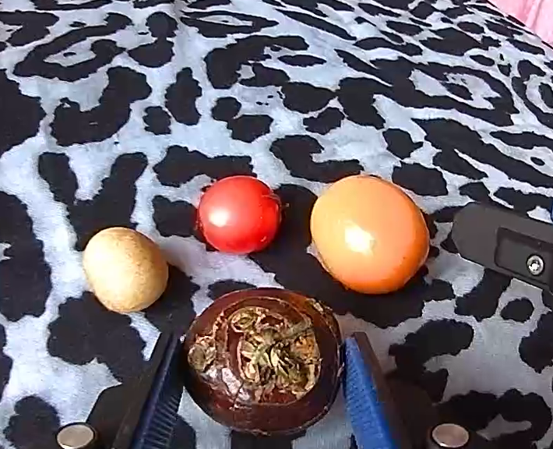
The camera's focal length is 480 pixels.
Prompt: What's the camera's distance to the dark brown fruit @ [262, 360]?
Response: 10.7 cm.

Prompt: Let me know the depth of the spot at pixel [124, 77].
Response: 22.4 cm.

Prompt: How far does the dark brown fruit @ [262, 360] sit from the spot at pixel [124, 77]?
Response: 17.3 cm.

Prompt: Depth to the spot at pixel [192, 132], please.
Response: 20.7 cm.

